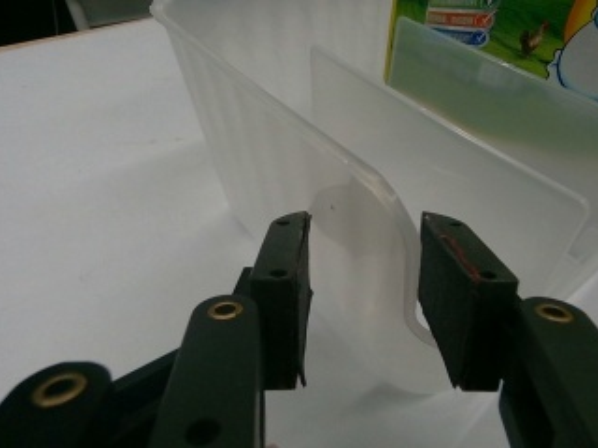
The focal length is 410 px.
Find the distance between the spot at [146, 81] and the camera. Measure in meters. 0.285 meters
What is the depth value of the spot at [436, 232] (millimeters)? 87 millimeters
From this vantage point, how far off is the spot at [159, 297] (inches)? 6.5 inches
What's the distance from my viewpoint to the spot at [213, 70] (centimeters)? 10.2 centimeters
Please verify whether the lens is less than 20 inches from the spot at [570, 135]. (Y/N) Y
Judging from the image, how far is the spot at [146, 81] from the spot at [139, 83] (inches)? 0.2 inches
